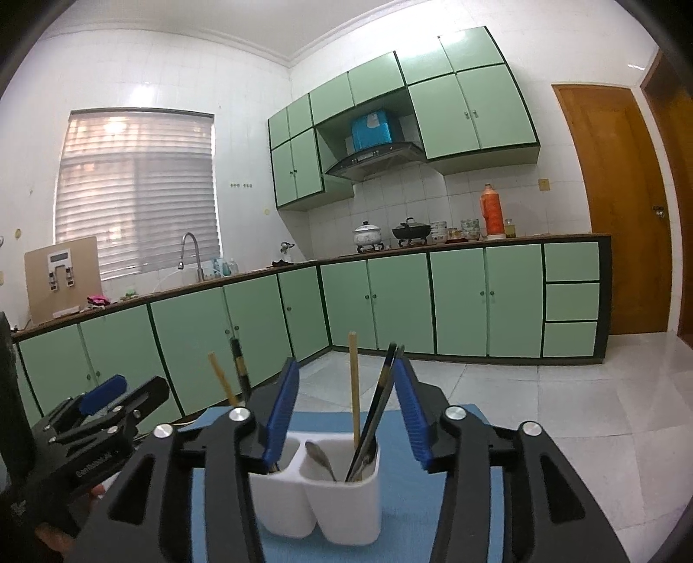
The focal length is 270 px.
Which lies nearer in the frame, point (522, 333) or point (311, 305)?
point (522, 333)

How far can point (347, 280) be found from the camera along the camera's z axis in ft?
6.781

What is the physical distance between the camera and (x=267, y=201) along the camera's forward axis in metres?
2.447

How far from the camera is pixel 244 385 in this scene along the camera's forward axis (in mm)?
260

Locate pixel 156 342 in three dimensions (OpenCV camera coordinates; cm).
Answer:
(-103.4, 25.7, 116.2)

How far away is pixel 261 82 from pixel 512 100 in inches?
105.83

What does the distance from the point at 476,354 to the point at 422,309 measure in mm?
477

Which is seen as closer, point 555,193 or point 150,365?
point 150,365

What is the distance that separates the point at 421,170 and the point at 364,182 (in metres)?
0.584

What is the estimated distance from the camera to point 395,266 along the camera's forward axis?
1794 mm

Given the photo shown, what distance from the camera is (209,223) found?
1.962 meters

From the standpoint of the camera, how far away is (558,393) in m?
1.002

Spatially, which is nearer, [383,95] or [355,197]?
[383,95]

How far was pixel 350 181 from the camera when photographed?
2.397 m

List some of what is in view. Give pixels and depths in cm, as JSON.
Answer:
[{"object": "wooden stick", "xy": [355, 386], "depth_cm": 22.9}]

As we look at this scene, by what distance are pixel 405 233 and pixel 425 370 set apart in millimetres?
981

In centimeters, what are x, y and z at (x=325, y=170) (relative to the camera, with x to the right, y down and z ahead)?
(-18.8, -110.0, 216.6)

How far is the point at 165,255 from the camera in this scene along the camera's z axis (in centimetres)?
165.2
